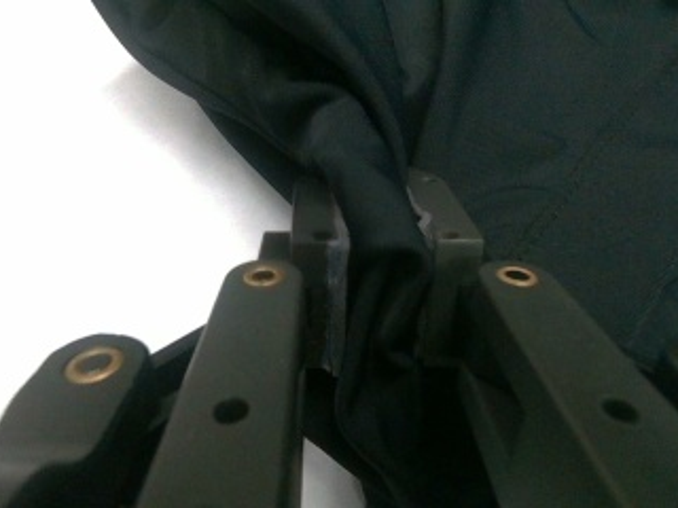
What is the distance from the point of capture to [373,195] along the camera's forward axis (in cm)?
8.6

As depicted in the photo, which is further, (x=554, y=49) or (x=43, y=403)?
(x=554, y=49)

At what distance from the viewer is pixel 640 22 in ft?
0.536

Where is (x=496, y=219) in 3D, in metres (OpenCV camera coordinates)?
(0.045, -0.010, 0.131)

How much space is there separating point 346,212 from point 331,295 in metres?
0.016

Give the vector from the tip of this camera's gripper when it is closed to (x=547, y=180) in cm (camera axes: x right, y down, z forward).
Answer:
(5.8, -1.7, 2.9)

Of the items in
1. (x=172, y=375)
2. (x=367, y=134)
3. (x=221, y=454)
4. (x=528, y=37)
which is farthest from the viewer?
(x=528, y=37)

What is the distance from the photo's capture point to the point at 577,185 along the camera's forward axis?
0.139 m

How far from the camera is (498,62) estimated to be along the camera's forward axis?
14.6cm

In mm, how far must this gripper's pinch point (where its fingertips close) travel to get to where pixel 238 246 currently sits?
44

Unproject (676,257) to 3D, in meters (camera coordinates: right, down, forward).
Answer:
(0.102, 0.001, 0.138)

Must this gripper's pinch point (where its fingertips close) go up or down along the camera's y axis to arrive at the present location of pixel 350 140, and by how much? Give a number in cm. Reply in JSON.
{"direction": "up", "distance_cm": 1.9}

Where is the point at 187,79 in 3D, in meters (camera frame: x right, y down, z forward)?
(-0.036, -0.042, 0.109)

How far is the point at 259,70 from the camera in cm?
10.4

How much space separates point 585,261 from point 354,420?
0.294 ft

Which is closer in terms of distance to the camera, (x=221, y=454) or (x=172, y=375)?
(x=221, y=454)

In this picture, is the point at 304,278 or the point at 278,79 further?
the point at 278,79

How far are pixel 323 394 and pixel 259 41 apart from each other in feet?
0.258

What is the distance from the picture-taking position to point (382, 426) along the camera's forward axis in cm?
8.6

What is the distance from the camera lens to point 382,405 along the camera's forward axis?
8.5 cm

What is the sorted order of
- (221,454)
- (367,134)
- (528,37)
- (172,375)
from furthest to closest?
(528,37) → (367,134) → (172,375) → (221,454)

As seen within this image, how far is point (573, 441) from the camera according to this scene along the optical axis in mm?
50

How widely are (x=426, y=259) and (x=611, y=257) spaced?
0.085 meters

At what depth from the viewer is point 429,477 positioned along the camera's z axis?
88 millimetres

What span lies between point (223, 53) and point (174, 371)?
0.073 metres

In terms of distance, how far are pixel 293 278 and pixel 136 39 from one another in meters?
0.079

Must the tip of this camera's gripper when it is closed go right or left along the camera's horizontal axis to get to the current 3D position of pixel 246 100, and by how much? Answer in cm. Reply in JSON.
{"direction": "left", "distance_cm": 2.5}
